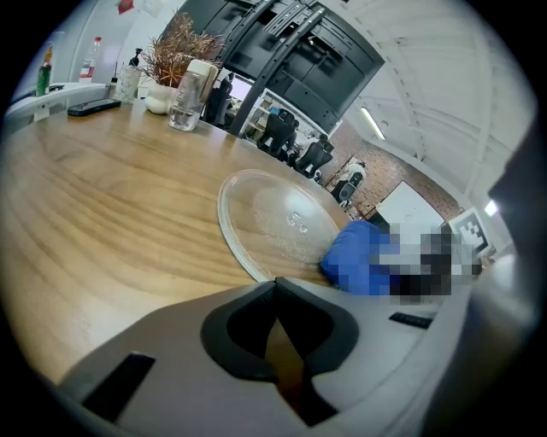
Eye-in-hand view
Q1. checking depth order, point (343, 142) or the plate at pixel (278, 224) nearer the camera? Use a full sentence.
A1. In the comparison between point (343, 142) and the plate at pixel (278, 224), the closer to the camera is the plate at pixel (278, 224).

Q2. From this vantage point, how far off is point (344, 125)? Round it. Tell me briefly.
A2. The camera sees point (344, 125) at a depth of 3.09m.

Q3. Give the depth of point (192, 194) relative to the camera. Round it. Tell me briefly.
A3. In camera coordinates, point (192, 194) has a depth of 0.14m.

